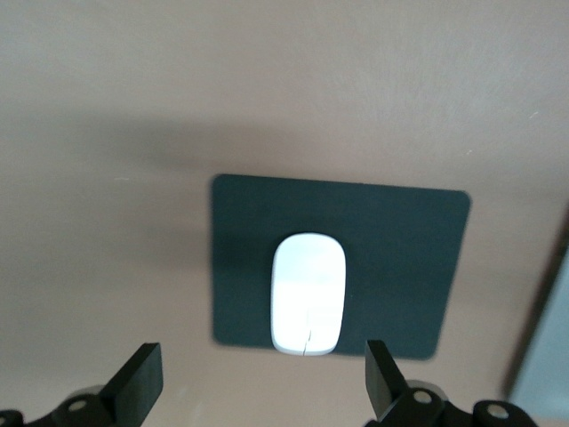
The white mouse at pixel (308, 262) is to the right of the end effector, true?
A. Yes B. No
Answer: A
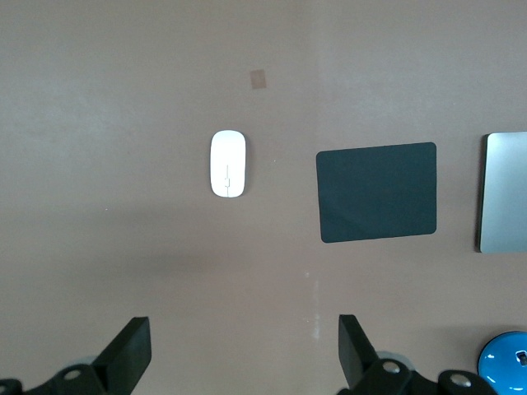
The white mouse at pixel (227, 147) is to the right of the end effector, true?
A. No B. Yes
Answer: A
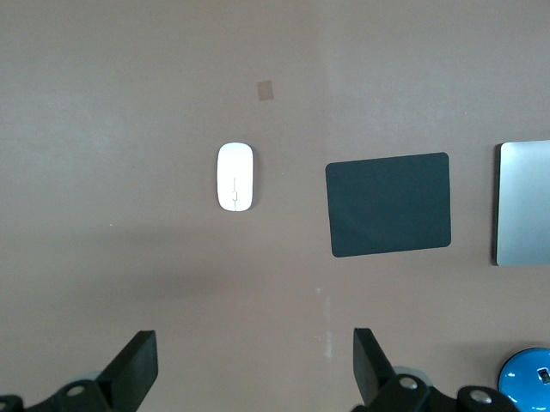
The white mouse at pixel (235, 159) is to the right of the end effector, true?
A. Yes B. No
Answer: B
